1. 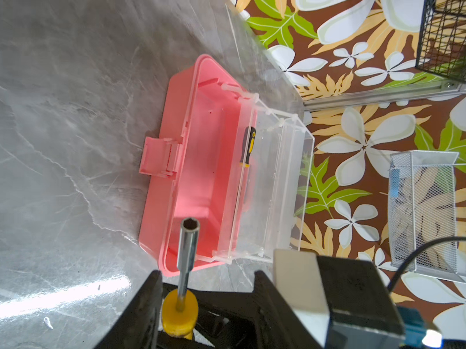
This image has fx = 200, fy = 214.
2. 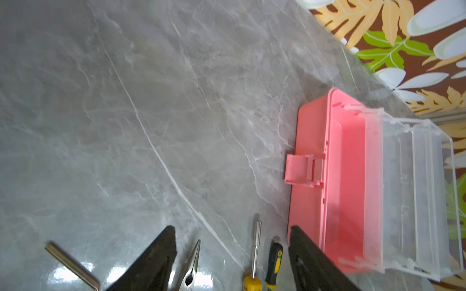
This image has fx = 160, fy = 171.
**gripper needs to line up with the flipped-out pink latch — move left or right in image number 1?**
Left.

